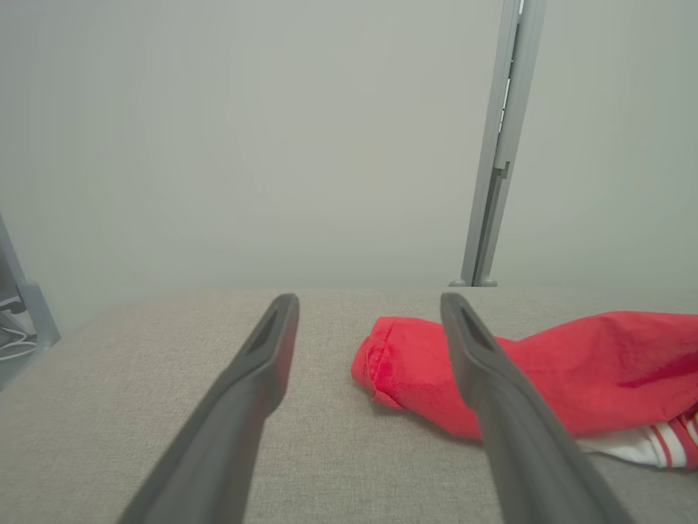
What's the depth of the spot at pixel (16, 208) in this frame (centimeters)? 74.0 centimetres.
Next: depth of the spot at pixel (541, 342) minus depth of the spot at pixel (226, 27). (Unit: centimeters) -35.7 centimetres.
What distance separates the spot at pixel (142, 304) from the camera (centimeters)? 48.1 centimetres.
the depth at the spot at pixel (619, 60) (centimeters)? 61.6 centimetres.
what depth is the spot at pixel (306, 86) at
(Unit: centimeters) 65.1 centimetres.
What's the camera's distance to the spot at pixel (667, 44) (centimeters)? 59.9 centimetres.
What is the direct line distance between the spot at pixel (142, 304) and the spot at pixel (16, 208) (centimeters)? 50.1 centimetres.
